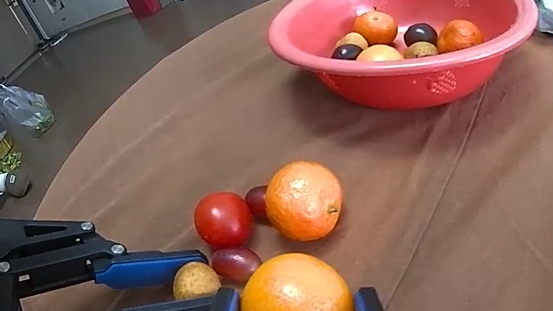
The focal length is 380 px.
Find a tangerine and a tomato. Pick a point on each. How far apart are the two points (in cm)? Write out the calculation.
Tangerine: at (374, 25), depth ≈ 28.1 cm
Tomato: at (223, 220), depth ≈ 19.4 cm
Offset in the image plane ≈ 18.4 cm
Depth offset = 28.1 − 19.4 = 8.7 cm
Straight-line distance = √(offset in the image plane² + depth offset²) = √(18.4² + 8.7²) = 20.4 cm
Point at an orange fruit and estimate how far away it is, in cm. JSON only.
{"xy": [295, 307], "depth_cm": 10.9}
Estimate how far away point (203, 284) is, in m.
0.174
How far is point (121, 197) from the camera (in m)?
0.280
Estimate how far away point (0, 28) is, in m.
3.575
